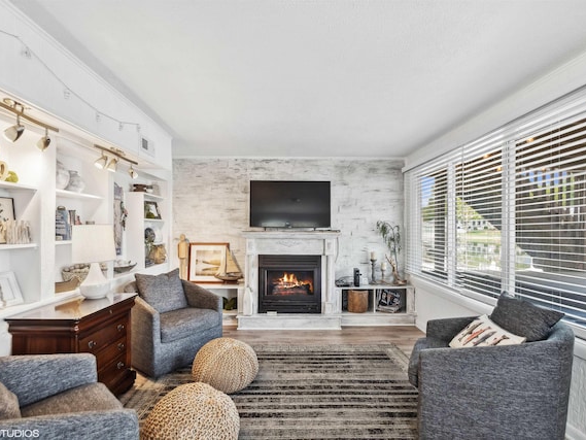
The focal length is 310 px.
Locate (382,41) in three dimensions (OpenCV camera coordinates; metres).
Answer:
(0.51, -1.02, 1.81)

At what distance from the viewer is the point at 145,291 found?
302cm

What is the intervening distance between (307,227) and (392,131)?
177 centimetres

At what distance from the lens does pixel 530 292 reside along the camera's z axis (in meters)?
2.45

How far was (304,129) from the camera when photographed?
11.2 ft

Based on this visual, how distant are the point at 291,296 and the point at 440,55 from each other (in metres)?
3.35

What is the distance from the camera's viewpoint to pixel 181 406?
1.74 metres

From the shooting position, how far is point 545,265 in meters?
2.30

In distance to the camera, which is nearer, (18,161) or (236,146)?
(18,161)

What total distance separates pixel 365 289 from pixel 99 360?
10.6ft

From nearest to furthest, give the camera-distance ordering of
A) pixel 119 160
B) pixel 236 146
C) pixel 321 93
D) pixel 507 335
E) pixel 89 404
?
pixel 89 404 → pixel 507 335 → pixel 321 93 → pixel 119 160 → pixel 236 146

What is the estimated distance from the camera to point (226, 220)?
4721 mm

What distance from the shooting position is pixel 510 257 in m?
2.64

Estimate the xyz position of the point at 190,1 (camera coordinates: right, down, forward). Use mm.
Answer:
(-495, -1046, 1485)

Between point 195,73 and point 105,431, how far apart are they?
207cm

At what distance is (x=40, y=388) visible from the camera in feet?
4.98

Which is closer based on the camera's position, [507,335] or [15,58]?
[15,58]

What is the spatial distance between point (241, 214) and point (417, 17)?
3.57 meters

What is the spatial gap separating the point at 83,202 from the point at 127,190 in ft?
2.22

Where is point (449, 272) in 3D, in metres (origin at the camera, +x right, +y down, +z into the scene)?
(1.77, 0.60, 3.58)

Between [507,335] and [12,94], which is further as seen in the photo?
[507,335]

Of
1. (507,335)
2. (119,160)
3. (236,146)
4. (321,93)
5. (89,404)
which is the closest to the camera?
(89,404)

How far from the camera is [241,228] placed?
15.5 ft
